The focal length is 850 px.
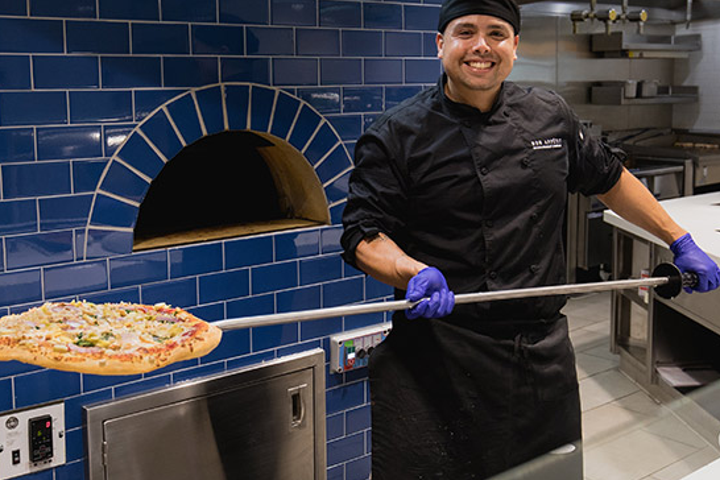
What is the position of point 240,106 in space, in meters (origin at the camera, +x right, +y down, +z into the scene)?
(-0.36, -0.41, 2.57)

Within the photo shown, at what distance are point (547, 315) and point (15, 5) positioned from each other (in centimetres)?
165

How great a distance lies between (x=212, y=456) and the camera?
2656 millimetres

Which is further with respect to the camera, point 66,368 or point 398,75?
point 398,75

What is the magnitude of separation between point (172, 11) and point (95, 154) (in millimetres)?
465

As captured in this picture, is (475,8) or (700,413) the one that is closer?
(475,8)

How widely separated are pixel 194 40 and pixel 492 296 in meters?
1.17

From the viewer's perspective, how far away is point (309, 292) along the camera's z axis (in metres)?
2.80

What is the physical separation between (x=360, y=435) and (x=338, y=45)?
4.39ft

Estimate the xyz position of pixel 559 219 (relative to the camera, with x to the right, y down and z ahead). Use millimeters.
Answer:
(580, -61, 2455)

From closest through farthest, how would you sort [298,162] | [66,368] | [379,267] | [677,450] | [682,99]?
[66,368], [379,267], [298,162], [677,450], [682,99]

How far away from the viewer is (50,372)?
2.33 metres

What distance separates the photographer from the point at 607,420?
13.8 ft

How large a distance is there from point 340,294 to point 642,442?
184 cm

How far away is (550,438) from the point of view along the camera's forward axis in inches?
96.0

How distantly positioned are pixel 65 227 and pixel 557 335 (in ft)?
4.54

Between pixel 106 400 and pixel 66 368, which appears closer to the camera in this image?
pixel 66 368

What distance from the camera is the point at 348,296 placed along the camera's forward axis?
290cm

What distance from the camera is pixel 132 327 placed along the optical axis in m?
1.90

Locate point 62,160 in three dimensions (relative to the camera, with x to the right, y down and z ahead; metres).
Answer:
(-0.80, -0.22, 2.29)

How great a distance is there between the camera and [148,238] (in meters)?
2.68

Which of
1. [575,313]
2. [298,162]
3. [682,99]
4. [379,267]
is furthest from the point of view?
[682,99]

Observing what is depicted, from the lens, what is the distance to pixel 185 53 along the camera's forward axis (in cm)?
244
